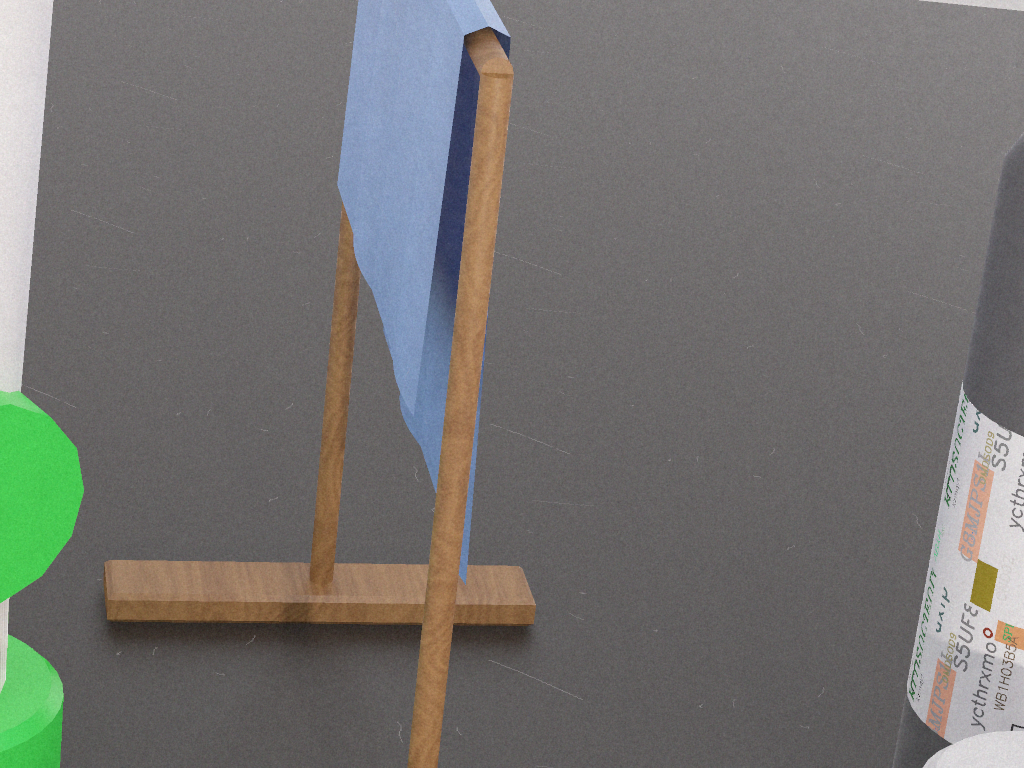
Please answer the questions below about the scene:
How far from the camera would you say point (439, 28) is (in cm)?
82.6

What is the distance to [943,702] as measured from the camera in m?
0.969

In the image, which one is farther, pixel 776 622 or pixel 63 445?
pixel 776 622

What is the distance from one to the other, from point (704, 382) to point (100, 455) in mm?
294

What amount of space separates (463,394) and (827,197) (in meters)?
0.809

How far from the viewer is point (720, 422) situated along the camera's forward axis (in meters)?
1.292

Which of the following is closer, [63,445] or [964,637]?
[63,445]

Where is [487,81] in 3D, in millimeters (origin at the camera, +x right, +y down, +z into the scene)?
(-7, -81, 772)

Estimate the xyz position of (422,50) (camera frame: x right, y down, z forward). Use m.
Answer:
(-0.026, -0.098, 0.852)

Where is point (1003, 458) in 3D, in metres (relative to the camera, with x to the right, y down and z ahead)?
(0.157, 0.024, 0.928)

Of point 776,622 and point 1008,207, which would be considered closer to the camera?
point 1008,207

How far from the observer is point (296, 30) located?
1769 mm

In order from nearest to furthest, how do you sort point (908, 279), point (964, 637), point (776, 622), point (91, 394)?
1. point (964, 637)
2. point (776, 622)
3. point (91, 394)
4. point (908, 279)

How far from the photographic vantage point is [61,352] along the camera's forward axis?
50.64 inches

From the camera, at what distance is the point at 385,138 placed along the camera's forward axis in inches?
35.67

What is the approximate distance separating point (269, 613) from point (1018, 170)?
0.335m

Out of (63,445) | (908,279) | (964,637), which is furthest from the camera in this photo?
(908,279)

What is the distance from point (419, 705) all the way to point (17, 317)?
173 millimetres

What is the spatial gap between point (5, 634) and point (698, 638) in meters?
0.286

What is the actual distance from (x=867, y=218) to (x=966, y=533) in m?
0.633

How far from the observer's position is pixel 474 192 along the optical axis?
2.575ft

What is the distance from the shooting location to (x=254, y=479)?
1.189 meters

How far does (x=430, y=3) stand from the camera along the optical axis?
84.3 centimetres
